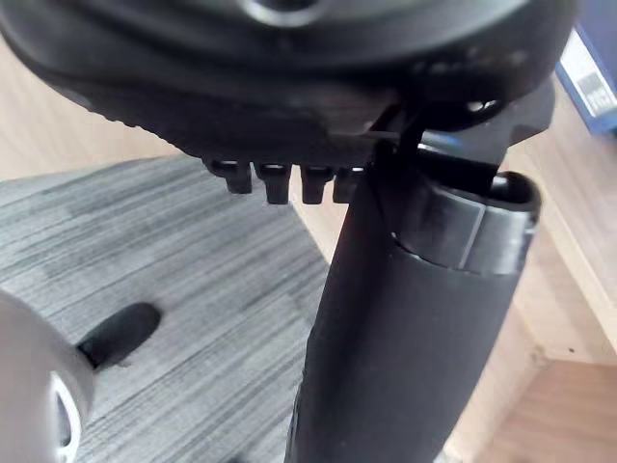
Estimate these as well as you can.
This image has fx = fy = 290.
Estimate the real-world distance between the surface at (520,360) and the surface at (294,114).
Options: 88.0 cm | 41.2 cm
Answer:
88.0 cm
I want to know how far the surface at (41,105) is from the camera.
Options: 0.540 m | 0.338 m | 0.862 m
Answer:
0.338 m
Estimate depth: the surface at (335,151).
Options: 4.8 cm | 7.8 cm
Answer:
7.8 cm
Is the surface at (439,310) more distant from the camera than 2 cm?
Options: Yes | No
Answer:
Yes
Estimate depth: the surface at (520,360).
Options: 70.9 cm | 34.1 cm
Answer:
70.9 cm
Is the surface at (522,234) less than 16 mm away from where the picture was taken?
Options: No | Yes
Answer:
No
